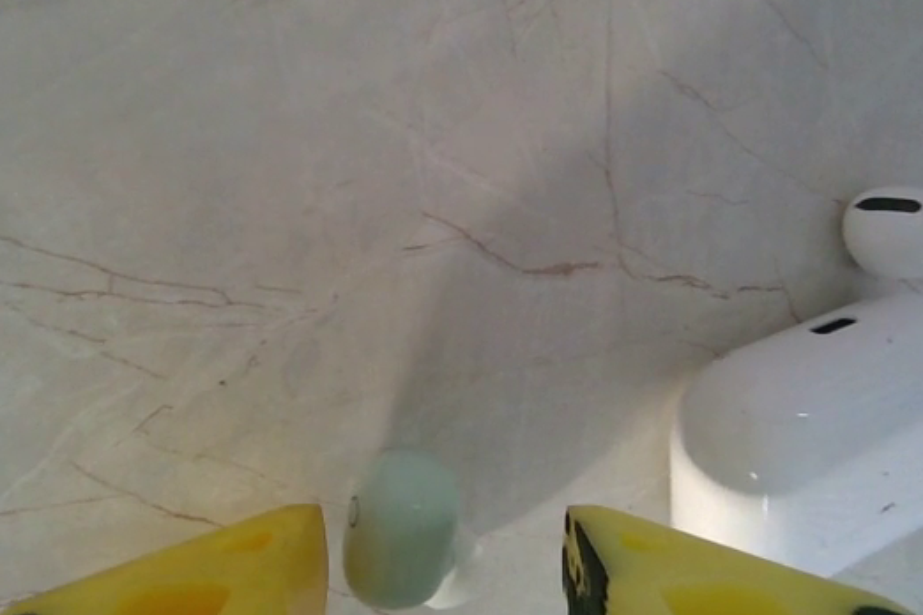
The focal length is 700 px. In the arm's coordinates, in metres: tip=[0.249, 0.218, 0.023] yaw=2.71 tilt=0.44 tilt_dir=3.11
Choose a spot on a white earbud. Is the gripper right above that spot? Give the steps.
White earbud: pixel (920, 230)
Spot straight below the gripper: (439, 534)
Offset right in the picture ≈ 0.081 m
Offset up in the picture ≈ 0.035 m
Picture right, in the arm's axes = (cos(yaw), sin(yaw)) = (cos(2.71), sin(2.71)) = (-0.908, 0.418)
Picture up, in the arm's axes = (-sin(yaw), cos(yaw)) = (-0.418, -0.908)
Move = offset right * picture right + offset up * picture up = 0.081 * (-0.908, 0.418) + 0.035 * (-0.418, -0.908) = (-0.088, 0.002) m
New position = tip + move = (0.249, 0.218) + (-0.088, 0.002) = (0.161, 0.220) m
Distance to move = sqrt((-0.088)^2 + 0.002^2) = 0.088 m
Lined up (within 0.02 m)? 0.088 >= 0.02, so no
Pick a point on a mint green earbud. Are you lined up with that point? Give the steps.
Mint green earbud: pixel (404, 531)
Spot straight below the gripper: (439, 534)
Offset right in the picture ≈ -0.004 m
Offset up in the picture ≈ 0.001 m
Picture right, in the arm's axes = (cos(yaw), sin(yaw)) = (cos(2.71), sin(2.71)) = (-0.908, 0.418)
Picture up, in the arm's axes = (-sin(yaw), cos(yaw)) = (-0.418, -0.908)
Move = offset right * picture right + offset up * picture up = -0.004 * (-0.908, 0.418) + 0.001 * (-0.418, -0.908) = (0.003, -0.003) m
New position = tip + move = (0.249, 0.218) + (0.003, -0.003) = (0.252, 0.215) m
Distance to move = sqrt(0.003^2 + (-0.003)^2) = 0.004 m
Lined up (within 0.02 m)? 0.004 < 0.02, so yes
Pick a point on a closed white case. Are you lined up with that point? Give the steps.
Closed white case: pixel (831, 428)
Spot straight below the gripper: (439, 534)
Offset right in the picture ≈ 0.060 m
Offset up in the picture ≈ 0.008 m
Picture right, in the arm's axes = (cos(yaw), sin(yaw)) = (cos(2.71), sin(2.71)) = (-0.908, 0.418)
Picture up, in the arm's axes = (-sin(yaw), cos(yaw)) = (-0.418, -0.908)
Move = offset right * picture right + offset up * picture up = 0.060 * (-0.908, 0.418) + 0.008 * (-0.418, -0.908) = (-0.058, 0.018) m
New position = tip + move = (0.249, 0.218) + (-0.058, 0.018) = (0.191, 0.236) m
Distance to move = sqrt((-0.058)^2 + 0.018^2) = 0.061 m
Lined up (within 0.02 m)? 0.061 >= 0.02, so no
